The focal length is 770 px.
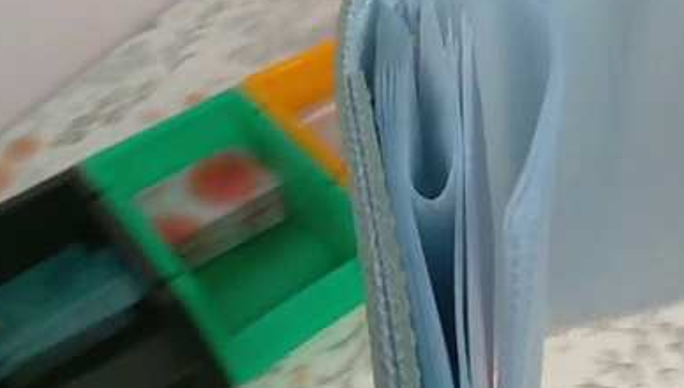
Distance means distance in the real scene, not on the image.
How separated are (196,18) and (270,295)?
0.338 metres

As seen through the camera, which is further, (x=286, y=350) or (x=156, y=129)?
(x=156, y=129)

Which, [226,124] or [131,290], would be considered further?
[226,124]

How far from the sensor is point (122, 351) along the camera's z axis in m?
0.523

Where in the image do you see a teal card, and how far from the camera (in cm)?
(43, 313), 51.9 cm

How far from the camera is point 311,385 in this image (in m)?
0.490

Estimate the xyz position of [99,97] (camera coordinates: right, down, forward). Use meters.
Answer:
(-0.206, -0.082, 0.697)

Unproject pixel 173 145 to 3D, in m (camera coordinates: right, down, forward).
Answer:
(-0.115, -0.033, 0.557)

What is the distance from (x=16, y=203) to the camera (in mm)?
513

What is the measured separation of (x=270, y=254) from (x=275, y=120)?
9.7 cm

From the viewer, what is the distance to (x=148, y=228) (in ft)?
1.594

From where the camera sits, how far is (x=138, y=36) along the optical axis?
29.59 inches

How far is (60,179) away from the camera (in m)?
0.522

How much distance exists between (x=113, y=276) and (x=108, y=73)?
0.251m

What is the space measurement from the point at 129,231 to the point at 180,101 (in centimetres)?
22.3

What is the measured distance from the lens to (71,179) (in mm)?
519

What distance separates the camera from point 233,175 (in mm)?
561
